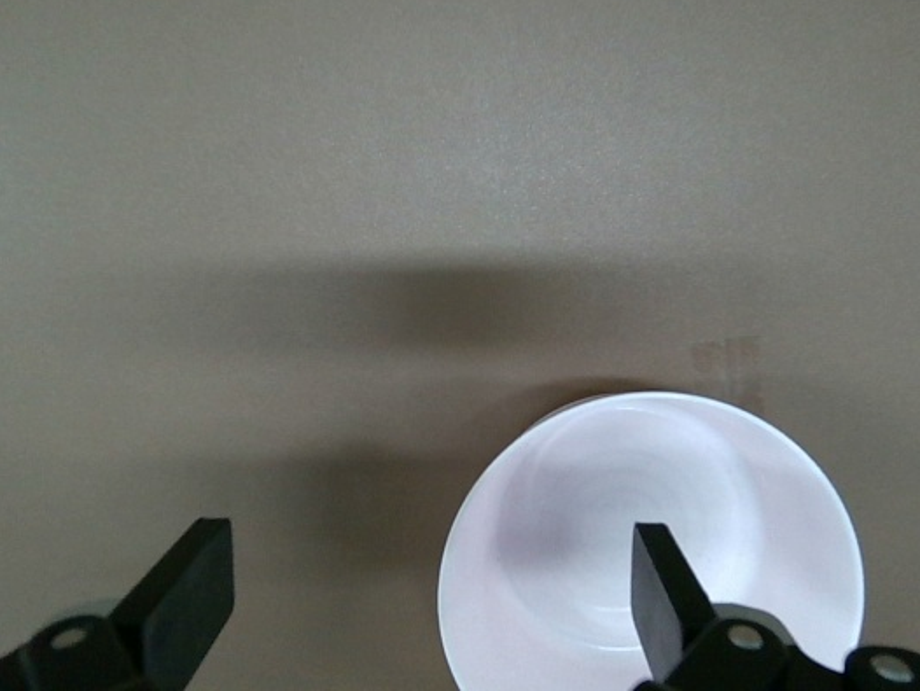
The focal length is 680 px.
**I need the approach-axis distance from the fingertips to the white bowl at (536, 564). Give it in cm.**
approximately 6.6 centimetres

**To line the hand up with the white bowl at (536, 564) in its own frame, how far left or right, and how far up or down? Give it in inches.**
right: 1.2 inches and down: 1.7 inches

